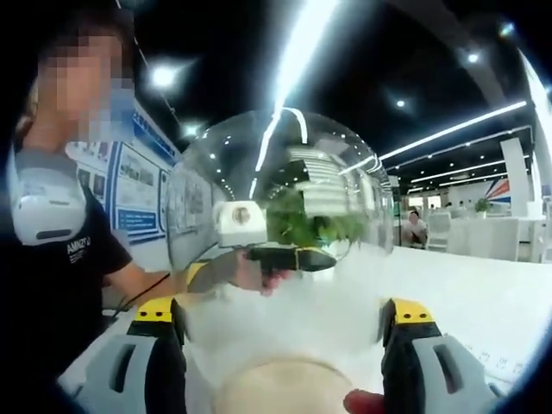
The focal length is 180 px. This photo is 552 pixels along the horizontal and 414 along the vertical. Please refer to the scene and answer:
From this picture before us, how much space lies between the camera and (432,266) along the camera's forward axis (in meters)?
0.51

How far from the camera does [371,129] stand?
3137 mm

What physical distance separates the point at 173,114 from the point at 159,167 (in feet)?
3.40

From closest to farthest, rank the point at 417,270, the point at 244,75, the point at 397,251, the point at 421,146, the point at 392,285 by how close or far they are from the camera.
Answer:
the point at 392,285 < the point at 417,270 < the point at 397,251 < the point at 244,75 < the point at 421,146

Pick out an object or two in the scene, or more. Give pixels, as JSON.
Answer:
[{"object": "clear dome cover", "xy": [285, 241]}]

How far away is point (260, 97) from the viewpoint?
2.43 m

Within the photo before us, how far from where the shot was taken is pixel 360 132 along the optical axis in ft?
10.88

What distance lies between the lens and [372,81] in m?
1.88

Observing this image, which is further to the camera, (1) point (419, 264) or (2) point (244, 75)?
(2) point (244, 75)

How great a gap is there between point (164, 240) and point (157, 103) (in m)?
2.33

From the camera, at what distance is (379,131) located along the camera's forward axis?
123.55 inches

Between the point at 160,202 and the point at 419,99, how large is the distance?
185.61 inches

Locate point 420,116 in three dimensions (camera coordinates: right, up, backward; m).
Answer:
(2.517, 1.763, -2.301)

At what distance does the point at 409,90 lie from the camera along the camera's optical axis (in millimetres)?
1798

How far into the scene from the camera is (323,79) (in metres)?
2.04

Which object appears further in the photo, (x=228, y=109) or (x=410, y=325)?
(x=228, y=109)

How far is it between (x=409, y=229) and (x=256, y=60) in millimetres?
4146

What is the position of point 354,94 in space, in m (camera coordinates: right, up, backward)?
(1.108, 1.838, -2.248)
